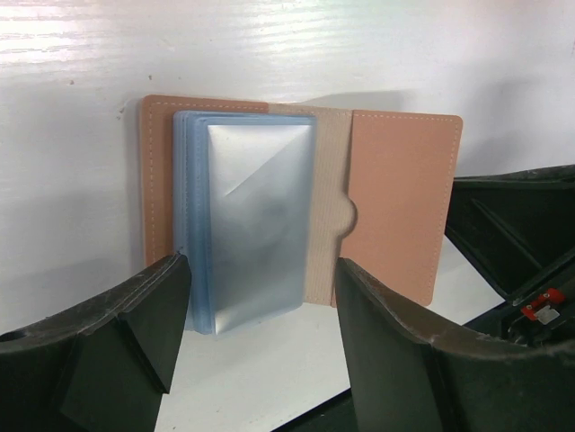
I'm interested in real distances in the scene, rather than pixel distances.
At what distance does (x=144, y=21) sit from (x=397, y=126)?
119 mm

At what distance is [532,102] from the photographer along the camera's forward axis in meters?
0.298

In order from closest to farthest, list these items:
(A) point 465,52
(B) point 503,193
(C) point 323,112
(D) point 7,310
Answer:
1. (D) point 7,310
2. (C) point 323,112
3. (B) point 503,193
4. (A) point 465,52

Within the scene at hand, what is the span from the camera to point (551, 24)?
28.6 centimetres

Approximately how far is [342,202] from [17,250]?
0.140 metres

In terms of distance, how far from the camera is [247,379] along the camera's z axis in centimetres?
21.3

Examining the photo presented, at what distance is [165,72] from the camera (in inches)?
5.96

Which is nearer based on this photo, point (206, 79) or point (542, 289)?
point (206, 79)

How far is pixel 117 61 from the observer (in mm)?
141

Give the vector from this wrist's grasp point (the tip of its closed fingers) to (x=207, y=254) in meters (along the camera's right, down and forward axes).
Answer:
(-0.022, -0.003, 0.008)

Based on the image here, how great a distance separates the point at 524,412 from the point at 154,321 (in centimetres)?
9.0

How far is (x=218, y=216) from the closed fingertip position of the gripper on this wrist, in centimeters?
2.6

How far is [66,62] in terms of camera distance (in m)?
0.133

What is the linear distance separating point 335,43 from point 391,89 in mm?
46

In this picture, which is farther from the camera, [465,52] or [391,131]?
[465,52]

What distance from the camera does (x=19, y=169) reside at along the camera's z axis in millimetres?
132

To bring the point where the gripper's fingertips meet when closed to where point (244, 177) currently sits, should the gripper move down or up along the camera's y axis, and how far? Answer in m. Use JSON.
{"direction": "up", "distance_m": 0.034}

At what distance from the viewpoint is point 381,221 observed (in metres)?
0.199

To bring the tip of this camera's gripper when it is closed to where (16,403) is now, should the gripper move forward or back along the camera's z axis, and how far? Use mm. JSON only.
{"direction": "back", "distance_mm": 96}

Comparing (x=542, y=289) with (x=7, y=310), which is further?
(x=542, y=289)

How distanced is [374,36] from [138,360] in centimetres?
18.7

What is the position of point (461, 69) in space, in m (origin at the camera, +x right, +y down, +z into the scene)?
(0.108, -0.091, 0.246)

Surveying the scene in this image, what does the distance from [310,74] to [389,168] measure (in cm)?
5.9

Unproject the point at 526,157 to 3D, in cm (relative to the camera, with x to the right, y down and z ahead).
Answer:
(18.9, -4.6, 31.3)

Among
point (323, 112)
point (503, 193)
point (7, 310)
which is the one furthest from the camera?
point (503, 193)

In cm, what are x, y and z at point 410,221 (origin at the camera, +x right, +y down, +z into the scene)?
(6.3, 0.3, 20.2)

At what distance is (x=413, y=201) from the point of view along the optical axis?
19.9cm
